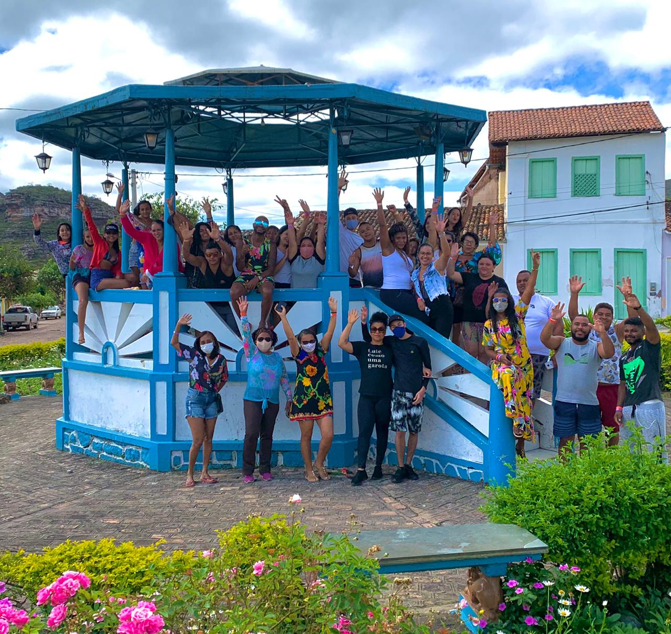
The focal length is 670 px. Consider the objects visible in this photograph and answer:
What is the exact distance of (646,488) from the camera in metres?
3.79

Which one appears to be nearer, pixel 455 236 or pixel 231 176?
pixel 455 236

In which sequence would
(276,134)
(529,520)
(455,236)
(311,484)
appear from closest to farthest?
(529,520)
(311,484)
(455,236)
(276,134)

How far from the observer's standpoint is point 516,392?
6.48 m

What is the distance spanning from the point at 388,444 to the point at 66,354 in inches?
182

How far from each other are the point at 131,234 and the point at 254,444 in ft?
10.6

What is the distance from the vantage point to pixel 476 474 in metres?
6.81

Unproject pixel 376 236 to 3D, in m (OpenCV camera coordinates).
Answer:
(0.57, -1.12, 9.20)

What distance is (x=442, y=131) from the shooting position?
9.43 meters

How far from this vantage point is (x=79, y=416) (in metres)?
8.87

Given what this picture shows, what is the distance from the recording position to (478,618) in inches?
140

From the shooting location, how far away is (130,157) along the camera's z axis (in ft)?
37.7

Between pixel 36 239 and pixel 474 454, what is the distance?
6.22 metres

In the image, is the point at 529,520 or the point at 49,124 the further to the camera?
the point at 49,124

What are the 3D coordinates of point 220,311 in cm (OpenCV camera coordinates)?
(-137, -7, 796)

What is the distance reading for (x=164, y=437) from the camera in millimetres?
7754

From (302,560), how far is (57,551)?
147 cm

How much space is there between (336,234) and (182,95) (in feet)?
7.49

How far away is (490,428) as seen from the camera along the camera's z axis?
661 cm

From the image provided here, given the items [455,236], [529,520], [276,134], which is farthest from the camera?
[276,134]

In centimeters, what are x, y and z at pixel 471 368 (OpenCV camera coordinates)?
(139, 52, 682)

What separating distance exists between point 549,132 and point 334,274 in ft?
67.4
